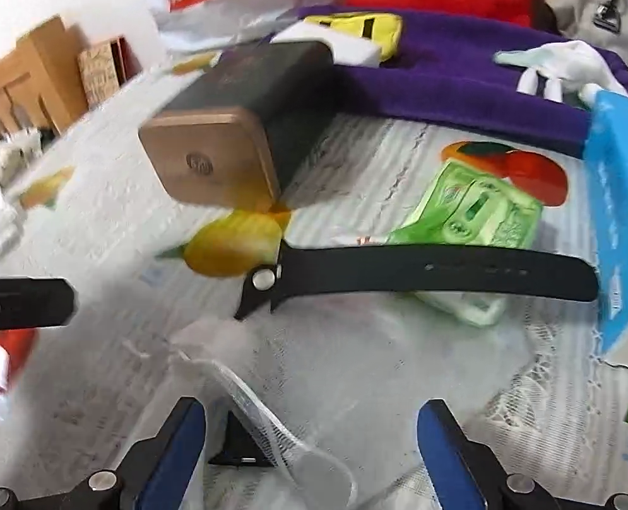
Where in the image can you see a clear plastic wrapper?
(278, 431)

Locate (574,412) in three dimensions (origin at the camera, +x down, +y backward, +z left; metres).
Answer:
(0.058, -0.118, -0.103)

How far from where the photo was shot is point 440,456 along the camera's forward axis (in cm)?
8.8

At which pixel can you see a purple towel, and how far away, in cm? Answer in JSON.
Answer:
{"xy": [462, 64], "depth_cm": 32.5}

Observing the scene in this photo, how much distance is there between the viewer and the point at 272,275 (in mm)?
181

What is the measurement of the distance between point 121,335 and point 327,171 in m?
0.153

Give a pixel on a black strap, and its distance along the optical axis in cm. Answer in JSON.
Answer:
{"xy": [423, 269], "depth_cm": 13.9}

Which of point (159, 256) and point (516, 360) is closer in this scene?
point (516, 360)

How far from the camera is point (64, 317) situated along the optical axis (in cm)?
13.0

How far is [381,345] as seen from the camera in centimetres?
15.4

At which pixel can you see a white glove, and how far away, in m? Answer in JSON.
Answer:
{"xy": [563, 59], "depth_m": 0.224}

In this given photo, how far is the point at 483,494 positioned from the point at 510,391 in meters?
0.078

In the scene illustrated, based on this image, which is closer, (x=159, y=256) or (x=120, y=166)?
(x=159, y=256)

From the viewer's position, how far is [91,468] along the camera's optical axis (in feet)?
0.433

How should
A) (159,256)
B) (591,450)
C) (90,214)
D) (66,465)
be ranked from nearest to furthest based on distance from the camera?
(591,450)
(66,465)
(159,256)
(90,214)

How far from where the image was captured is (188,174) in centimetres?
21.8

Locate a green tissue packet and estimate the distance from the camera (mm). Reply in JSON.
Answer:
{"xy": [474, 209], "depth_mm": 156}

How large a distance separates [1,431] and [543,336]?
281 millimetres

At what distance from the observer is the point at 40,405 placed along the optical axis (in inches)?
6.14

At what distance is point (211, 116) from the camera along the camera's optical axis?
185 millimetres

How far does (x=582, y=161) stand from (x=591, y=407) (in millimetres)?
177

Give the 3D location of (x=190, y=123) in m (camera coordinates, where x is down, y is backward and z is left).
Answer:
(-0.071, -0.189, 0.064)
